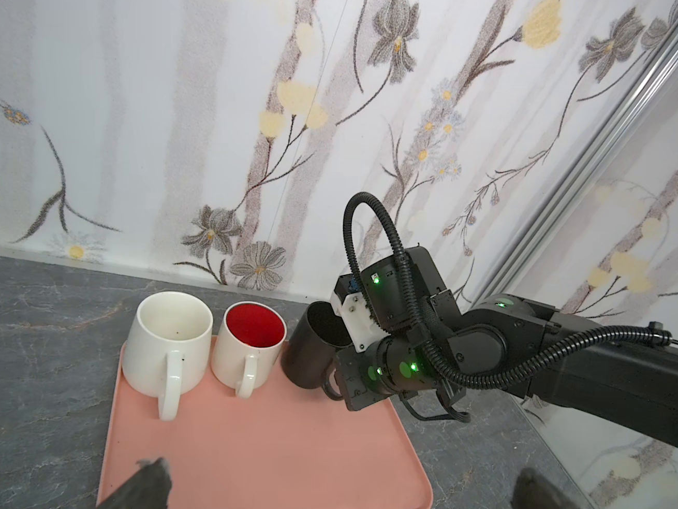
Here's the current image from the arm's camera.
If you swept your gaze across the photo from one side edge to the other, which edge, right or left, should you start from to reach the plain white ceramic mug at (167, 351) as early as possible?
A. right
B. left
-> B
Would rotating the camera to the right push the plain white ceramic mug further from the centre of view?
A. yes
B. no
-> A
